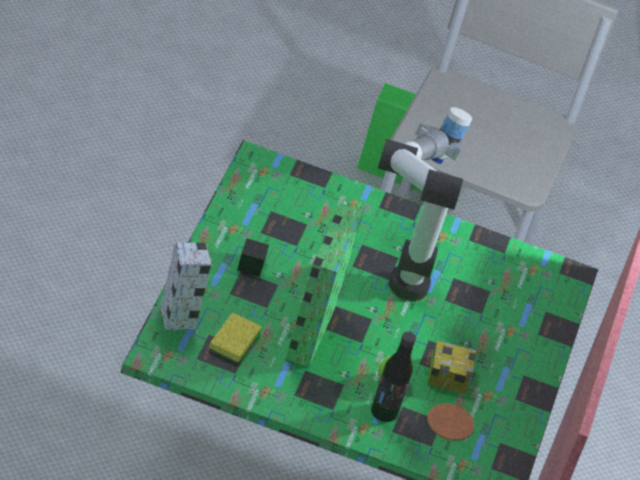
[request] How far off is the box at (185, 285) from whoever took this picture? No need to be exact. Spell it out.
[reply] Five hundred eighteen centimetres.
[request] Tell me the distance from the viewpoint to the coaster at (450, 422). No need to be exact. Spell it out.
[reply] Five hundred twenty-four centimetres.
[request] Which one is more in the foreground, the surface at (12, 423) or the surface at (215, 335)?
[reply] The surface at (215, 335).
